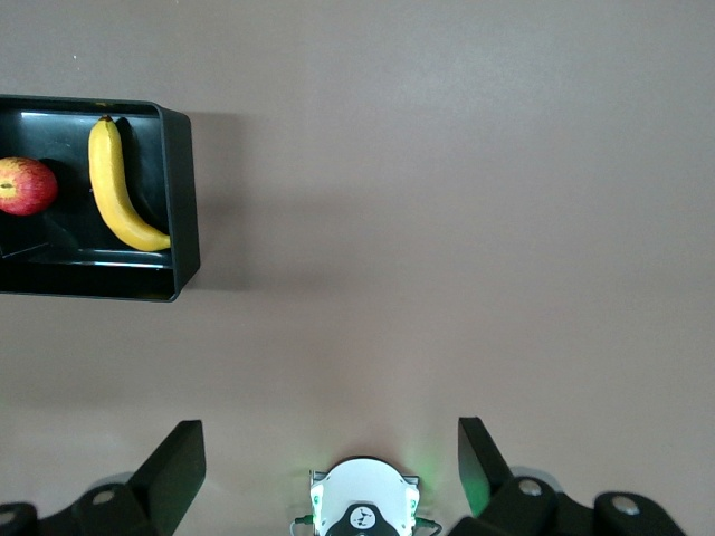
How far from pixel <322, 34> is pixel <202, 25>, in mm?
Roughly 153 mm
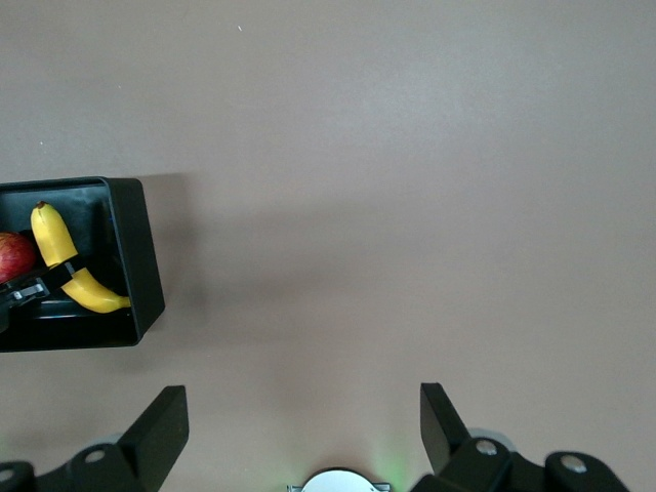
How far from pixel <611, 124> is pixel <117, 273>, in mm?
Roughly 782 mm
